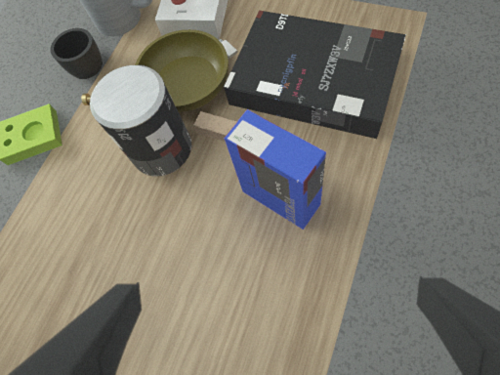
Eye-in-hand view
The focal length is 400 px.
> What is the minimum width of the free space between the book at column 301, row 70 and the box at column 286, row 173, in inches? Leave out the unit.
3
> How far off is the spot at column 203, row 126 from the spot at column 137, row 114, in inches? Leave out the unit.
4
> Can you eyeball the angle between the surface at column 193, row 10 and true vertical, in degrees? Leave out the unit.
90
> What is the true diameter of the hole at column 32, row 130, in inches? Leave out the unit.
1
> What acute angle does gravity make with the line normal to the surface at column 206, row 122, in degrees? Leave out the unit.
1
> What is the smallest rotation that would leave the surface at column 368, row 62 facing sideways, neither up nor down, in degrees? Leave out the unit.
90
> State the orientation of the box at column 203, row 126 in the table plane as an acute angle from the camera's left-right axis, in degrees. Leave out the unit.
22
